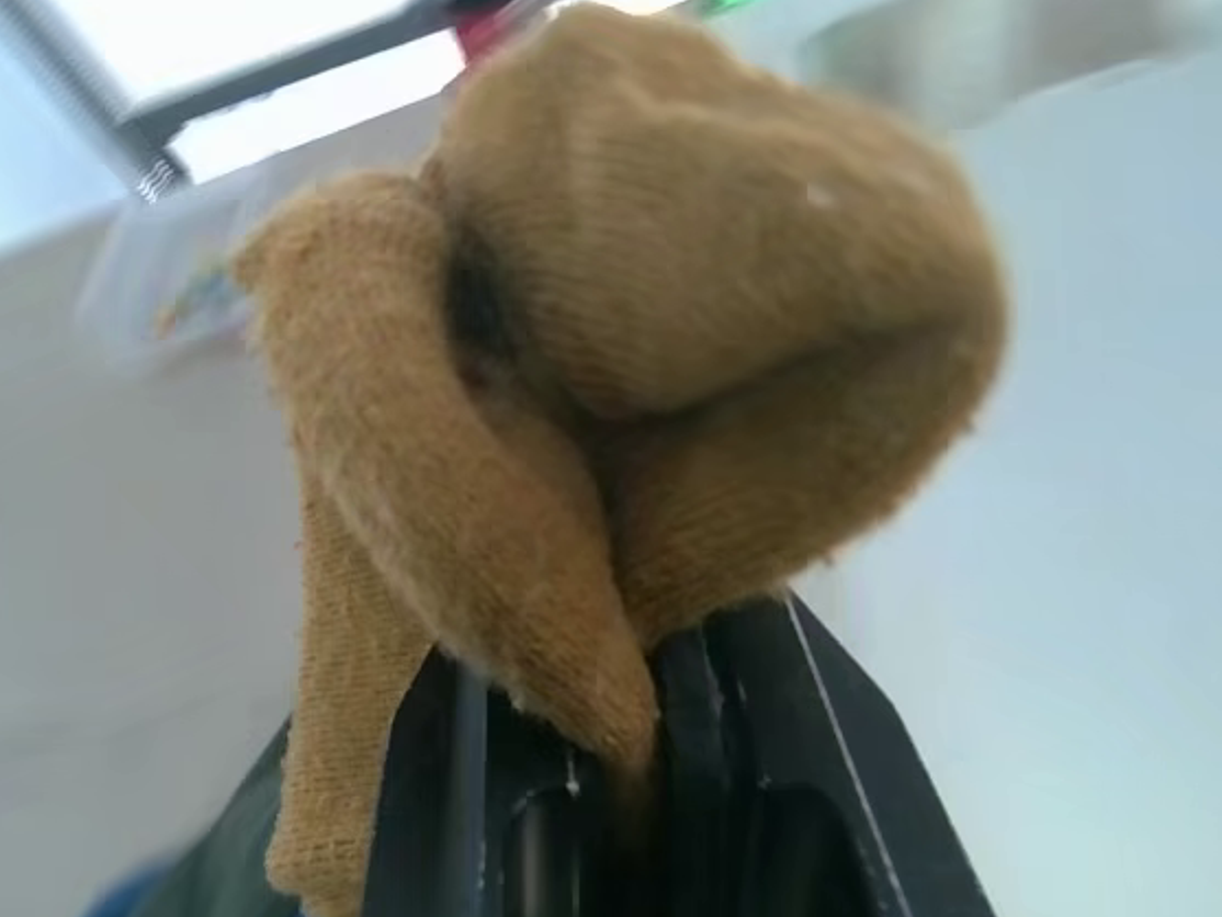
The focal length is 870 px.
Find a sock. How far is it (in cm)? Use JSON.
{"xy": [637, 380], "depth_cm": 6.3}
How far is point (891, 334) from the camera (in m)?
0.057
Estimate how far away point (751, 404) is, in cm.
6.3
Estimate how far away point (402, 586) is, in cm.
6.0
